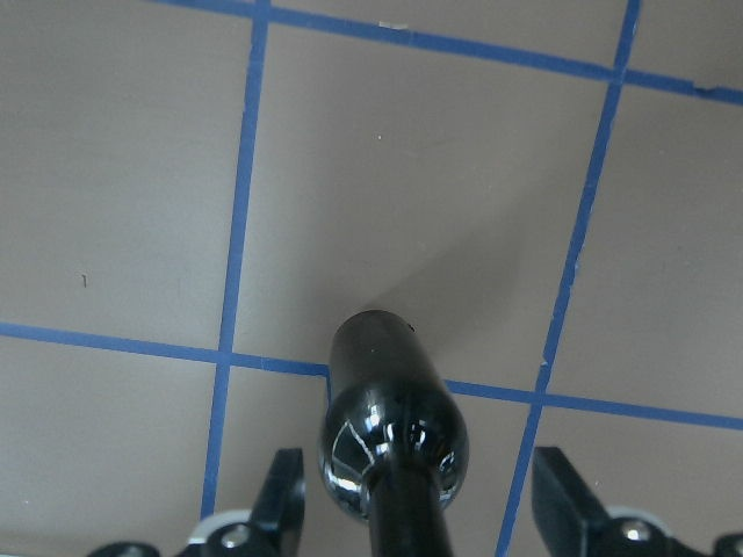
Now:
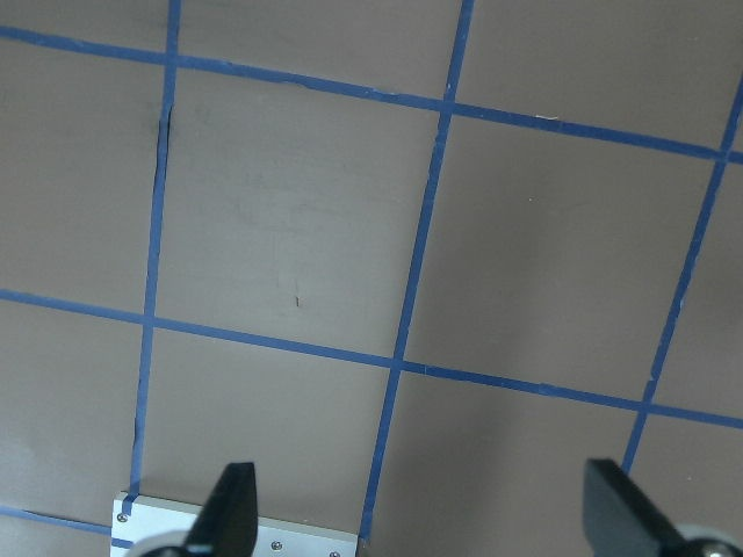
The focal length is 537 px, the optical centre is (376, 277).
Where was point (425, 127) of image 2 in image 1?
[235, 39]
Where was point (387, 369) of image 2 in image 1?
[212, 365]
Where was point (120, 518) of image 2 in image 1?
out of view
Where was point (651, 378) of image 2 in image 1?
[544, 362]
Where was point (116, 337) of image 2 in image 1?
out of view
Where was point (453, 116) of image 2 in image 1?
[270, 25]
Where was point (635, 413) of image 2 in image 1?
[528, 407]
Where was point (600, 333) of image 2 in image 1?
[479, 308]
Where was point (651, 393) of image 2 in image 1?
[546, 381]
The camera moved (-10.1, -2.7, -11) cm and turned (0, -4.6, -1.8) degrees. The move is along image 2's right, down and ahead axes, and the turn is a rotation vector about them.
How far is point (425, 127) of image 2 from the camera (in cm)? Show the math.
Same point in image 1: (235, 39)
Lens distortion: small
Corrected for the turn = (235, 39) rotated by (0, 4.6, 1.8) degrees = (288, 39)
Parallax in x = 288 - 425 = -137 px
Pixels from centre = 288 - 376 = -88 px
Depth = (focal length * move right - pixels from centre * move ahead) / parallax = (537 * (-10.1) - (-88) * (-11)) / (-137) = (-5423.7 - 968) / (-137) = -6391.7 / (-137) = 46.7 cm
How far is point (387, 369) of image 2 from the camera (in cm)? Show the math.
Same point in image 1: (212, 365)
Lens distortion: small
Corrected for the turn = (212, 365) rotated by (0, 4.6, 1.8) degrees = (255, 359)
Parallax in x = 255 - 387 = -132 px
Pixels from centre = 255 - 376 = -121 px
Depth = (focal length * move right - pixels from centre * move ahead) / parallax = (537 * (-10.1) - (-121) * (-11)) / (-132) = (-5423.7 - 1331) / (-132) = -6754.7 / (-132) = 51.2 cm
